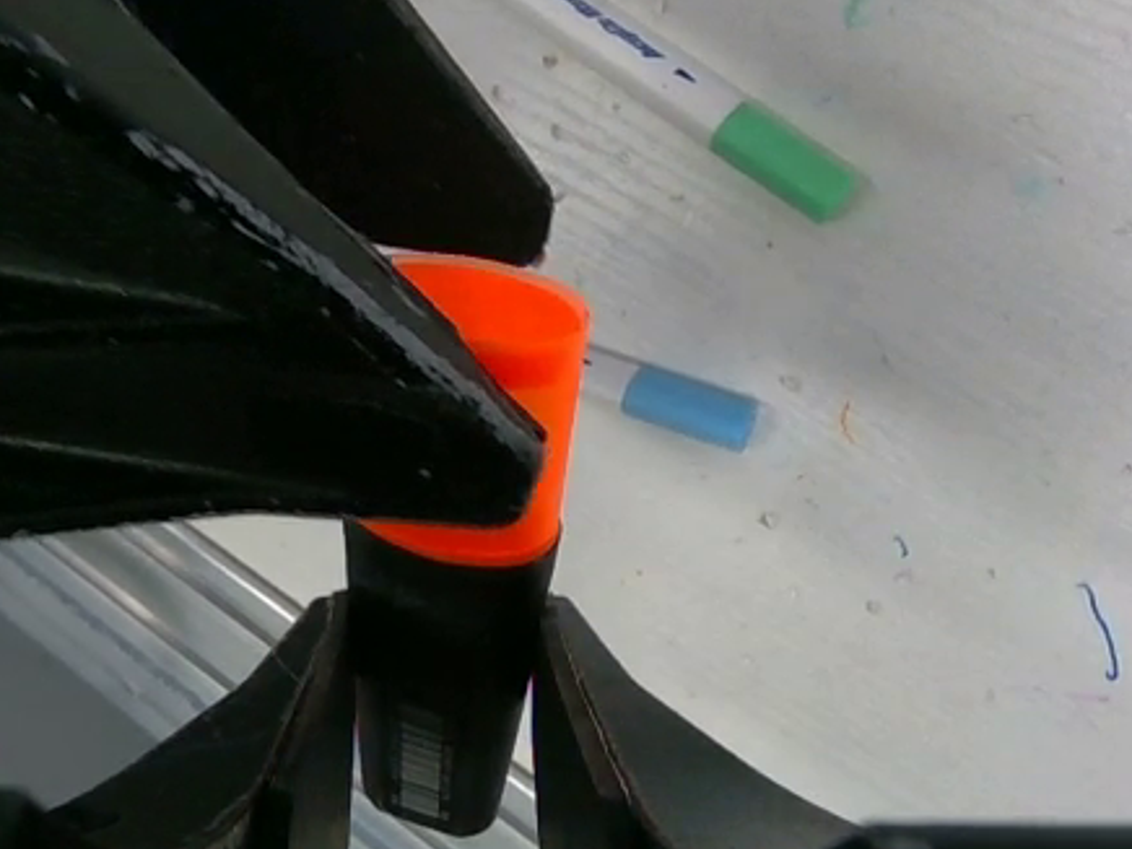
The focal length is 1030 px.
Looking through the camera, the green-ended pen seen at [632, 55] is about 22.6 cm away.
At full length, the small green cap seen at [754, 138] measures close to 3.1 cm.
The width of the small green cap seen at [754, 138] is 1.3 cm.
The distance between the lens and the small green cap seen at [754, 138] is 21.9 cm.
